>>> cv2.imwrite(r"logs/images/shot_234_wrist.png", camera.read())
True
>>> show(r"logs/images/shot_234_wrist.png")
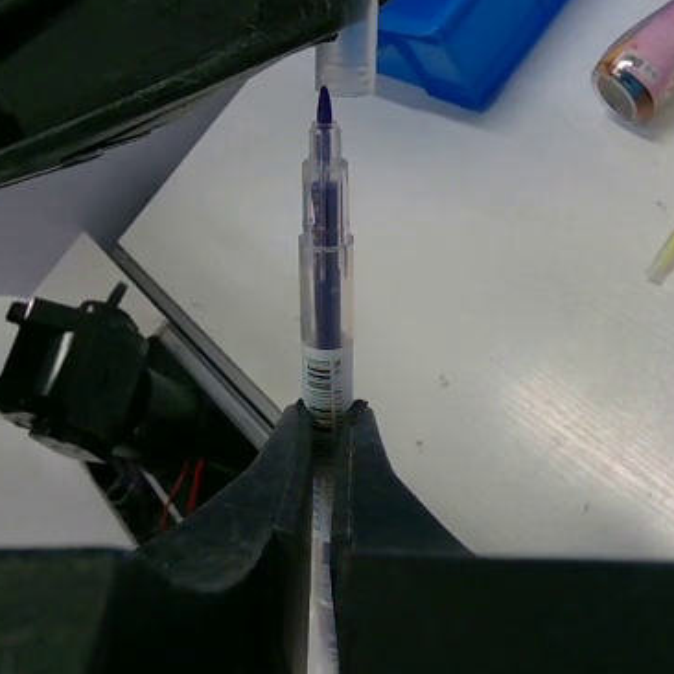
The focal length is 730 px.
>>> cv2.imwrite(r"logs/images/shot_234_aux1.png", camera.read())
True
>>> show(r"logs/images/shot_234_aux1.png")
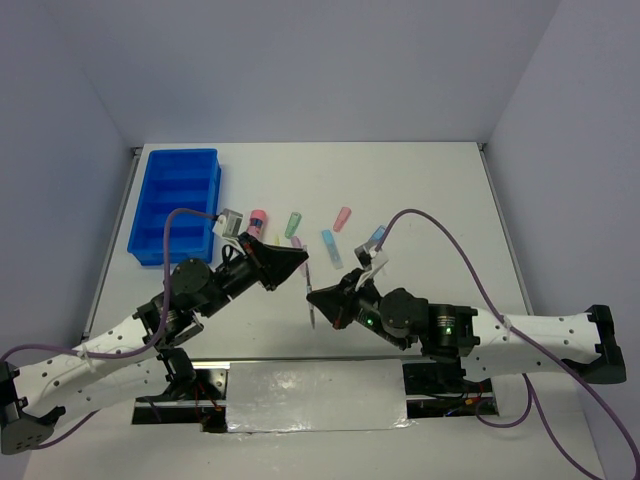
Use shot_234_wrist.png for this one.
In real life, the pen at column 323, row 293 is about 6.0 cm long.
